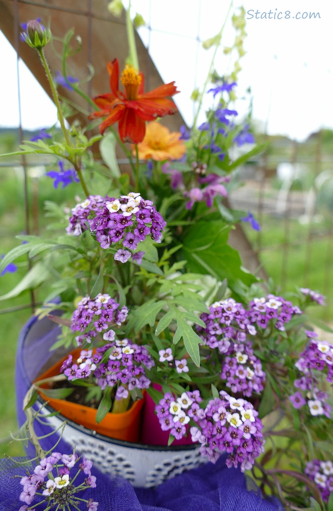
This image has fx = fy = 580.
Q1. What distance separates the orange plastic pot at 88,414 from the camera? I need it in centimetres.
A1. The orange plastic pot at 88,414 sits about 45.3 centimetres away.

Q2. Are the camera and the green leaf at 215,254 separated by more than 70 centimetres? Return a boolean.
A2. False

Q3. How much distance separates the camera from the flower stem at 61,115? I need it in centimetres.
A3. 43.8 centimetres or so.

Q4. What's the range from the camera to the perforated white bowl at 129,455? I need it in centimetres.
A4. It's about 44.3 centimetres away.

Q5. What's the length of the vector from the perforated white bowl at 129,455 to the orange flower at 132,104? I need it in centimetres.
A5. Looks like 26.9 centimetres.

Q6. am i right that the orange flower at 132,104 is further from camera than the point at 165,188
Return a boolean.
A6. False

